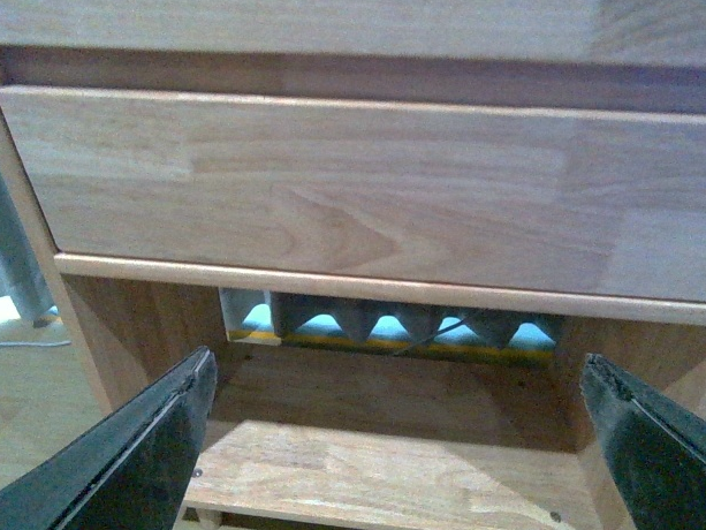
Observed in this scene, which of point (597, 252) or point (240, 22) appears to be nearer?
point (240, 22)

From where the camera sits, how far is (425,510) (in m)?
0.564

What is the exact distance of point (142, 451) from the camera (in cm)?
7.2

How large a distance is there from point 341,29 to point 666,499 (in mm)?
269

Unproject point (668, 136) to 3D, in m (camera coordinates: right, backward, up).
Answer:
(0.193, -0.279, 0.079)

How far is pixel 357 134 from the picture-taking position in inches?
11.89

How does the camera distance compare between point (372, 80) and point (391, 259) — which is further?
point (391, 259)

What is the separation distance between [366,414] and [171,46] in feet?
1.868

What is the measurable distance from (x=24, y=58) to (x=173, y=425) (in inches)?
13.30

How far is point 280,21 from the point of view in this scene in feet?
0.889

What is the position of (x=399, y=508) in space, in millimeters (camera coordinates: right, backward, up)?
(58, -567, -305)

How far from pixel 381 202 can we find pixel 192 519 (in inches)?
23.15

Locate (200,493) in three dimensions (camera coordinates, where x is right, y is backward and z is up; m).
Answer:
(-0.196, -0.587, -0.295)

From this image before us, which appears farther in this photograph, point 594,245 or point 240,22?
point 594,245

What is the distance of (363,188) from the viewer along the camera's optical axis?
32.4 centimetres

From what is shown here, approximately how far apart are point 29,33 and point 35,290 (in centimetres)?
93.3

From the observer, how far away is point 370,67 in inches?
11.13

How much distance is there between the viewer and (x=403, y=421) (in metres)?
0.690

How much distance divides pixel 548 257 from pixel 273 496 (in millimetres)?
463

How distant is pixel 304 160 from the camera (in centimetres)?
31.7

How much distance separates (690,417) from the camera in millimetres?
78
